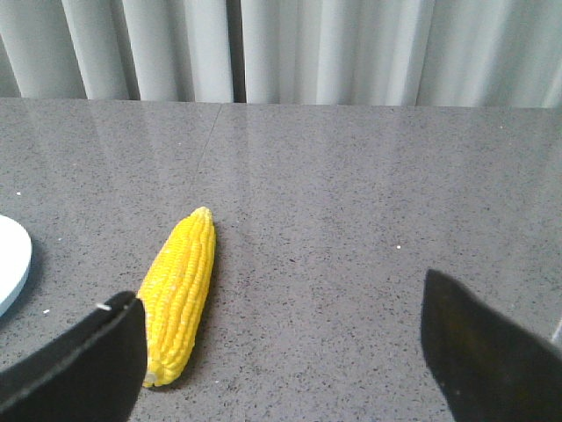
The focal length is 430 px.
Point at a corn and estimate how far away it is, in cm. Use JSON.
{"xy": [172, 292], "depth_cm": 31.8}
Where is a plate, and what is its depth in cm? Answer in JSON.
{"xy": [14, 237], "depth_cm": 41.1}
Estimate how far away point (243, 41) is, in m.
0.664
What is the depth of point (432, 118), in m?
0.657
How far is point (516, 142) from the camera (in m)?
0.596
